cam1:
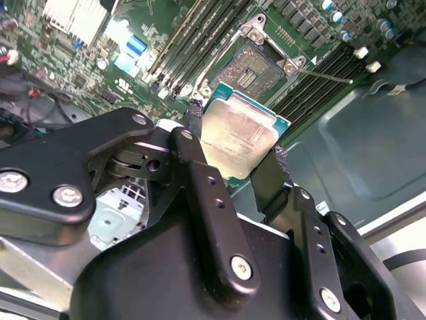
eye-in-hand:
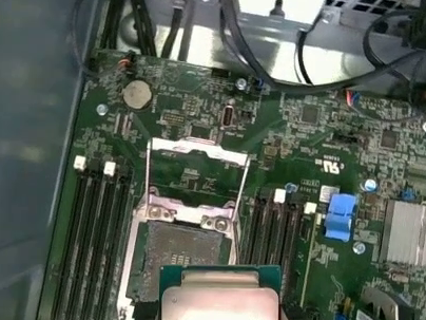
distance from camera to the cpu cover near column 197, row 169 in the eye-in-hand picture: 0.295 m
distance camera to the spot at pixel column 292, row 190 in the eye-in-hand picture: 0.286 m
